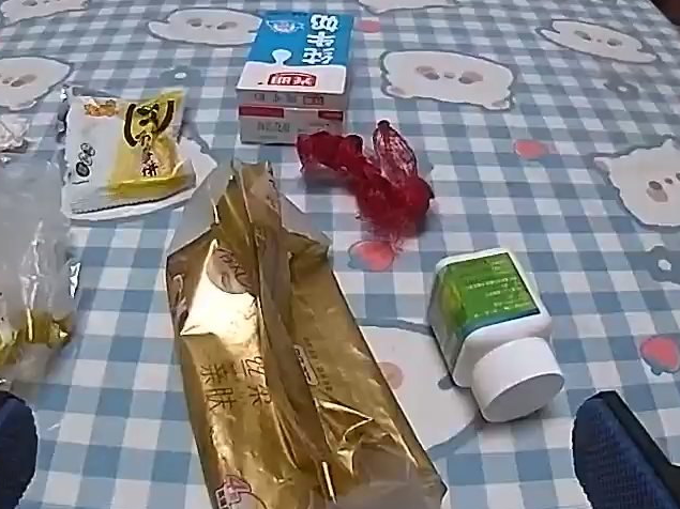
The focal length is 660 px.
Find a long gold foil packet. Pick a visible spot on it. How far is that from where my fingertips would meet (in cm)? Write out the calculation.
Where the fingertips would meet: at (317, 399), depth ≈ 12.9 cm
Long gold foil packet: at (285, 367), depth ≈ 21.2 cm
Ahead = object depth - fingertip depth = 21.2 - 12.9 = 8.3 cm
Right of the fingertips ≈ -1.0 cm
Down from the fingertips ≈ 1.2 cm
Distance = √(ahead² + right² + down²) = √(8.3² + (-1.0)² + 1.2²) = 8.4 cm
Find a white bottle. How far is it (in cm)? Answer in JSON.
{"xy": [494, 324], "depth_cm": 25.7}
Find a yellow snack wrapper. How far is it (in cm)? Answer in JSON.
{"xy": [130, 153], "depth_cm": 40.2}
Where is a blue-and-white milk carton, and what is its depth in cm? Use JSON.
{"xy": [301, 73], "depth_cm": 40.0}
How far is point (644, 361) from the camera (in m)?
0.289
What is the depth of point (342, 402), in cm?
22.9
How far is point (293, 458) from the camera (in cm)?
24.3
